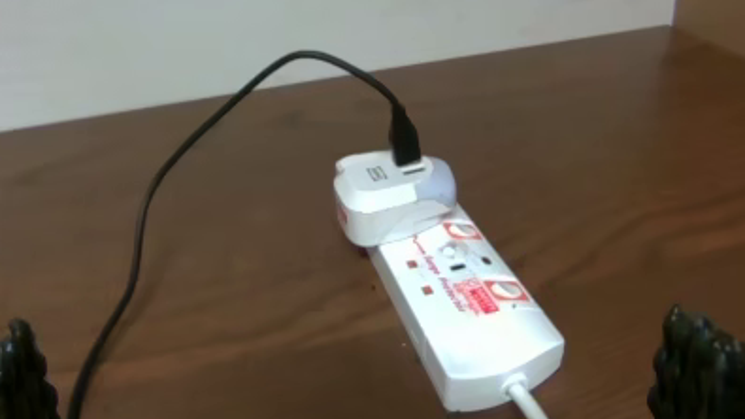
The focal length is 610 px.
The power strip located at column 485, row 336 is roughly 0.063 metres across.
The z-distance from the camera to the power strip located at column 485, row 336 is 0.286 metres.
